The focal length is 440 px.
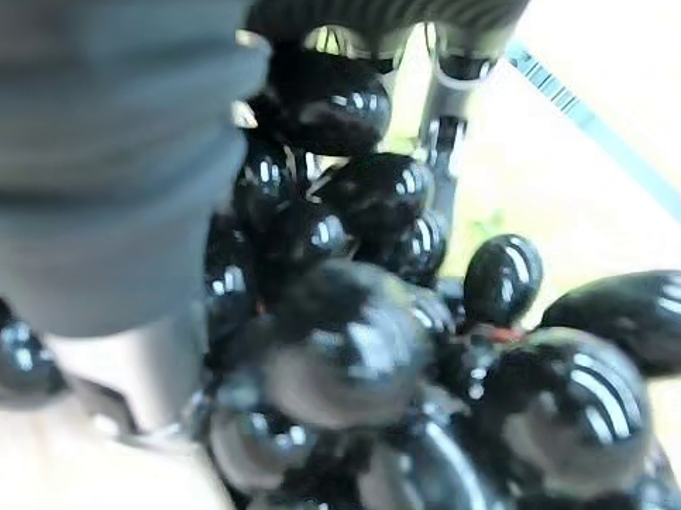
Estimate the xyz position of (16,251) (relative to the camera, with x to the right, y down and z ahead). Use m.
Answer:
(-0.030, 0.000, 0.040)

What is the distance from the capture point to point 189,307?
0.054 meters

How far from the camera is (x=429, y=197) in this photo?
0.092 meters

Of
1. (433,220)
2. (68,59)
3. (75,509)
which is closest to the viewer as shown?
(68,59)

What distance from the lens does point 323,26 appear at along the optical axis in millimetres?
98

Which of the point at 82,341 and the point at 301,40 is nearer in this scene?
the point at 82,341

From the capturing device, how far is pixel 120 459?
0.507 feet

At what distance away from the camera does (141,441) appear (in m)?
0.068

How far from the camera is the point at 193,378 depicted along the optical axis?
61mm

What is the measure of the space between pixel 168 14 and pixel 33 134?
0.019m

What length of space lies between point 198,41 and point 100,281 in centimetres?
3.1

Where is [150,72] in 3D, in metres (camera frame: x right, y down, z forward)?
(-0.017, -0.016, 0.039)

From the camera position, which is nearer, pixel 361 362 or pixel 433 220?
pixel 361 362

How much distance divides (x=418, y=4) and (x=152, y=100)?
67 millimetres

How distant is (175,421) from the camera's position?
63mm

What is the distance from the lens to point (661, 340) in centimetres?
5.9

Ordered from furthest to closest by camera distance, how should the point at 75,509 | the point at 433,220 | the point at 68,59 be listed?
the point at 75,509 → the point at 433,220 → the point at 68,59

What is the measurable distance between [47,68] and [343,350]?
37 mm

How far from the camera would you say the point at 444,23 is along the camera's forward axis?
9.5cm

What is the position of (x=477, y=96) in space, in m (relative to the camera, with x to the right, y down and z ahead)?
(0.032, -0.037, 0.110)
